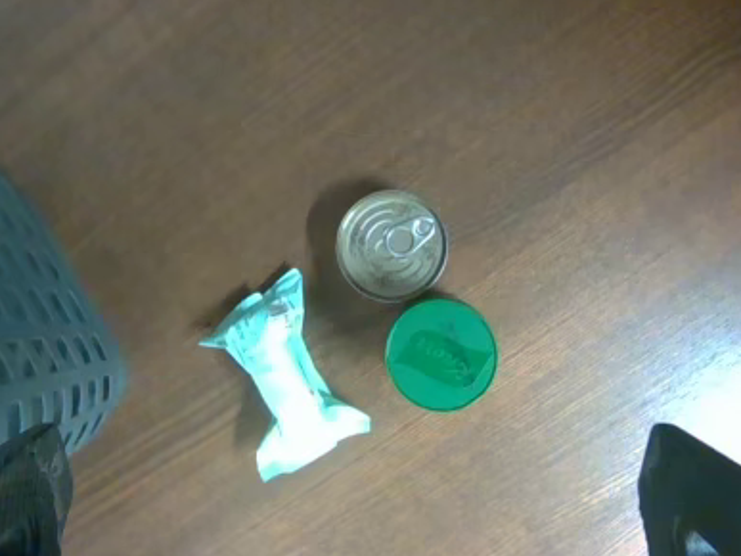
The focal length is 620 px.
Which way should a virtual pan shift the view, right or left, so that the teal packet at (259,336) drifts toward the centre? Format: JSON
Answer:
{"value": "left"}
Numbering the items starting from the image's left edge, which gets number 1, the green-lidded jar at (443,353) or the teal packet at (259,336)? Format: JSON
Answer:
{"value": "the teal packet"}
